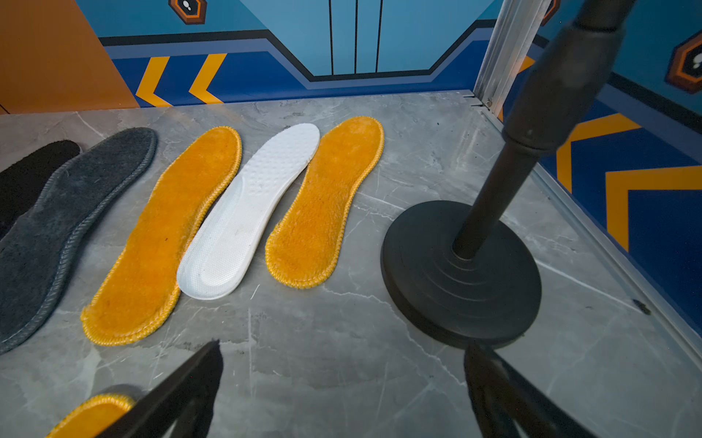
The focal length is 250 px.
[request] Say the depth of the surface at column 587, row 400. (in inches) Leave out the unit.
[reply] 5.7
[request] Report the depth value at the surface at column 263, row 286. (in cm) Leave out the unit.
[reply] 19.1
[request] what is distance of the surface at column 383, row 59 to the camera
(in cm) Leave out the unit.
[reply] 39.8
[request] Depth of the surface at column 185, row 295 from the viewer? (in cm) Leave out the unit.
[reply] 18.8
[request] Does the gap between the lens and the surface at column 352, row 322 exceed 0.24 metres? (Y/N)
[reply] N.
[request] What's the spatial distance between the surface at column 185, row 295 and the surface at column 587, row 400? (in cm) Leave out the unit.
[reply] 27.3
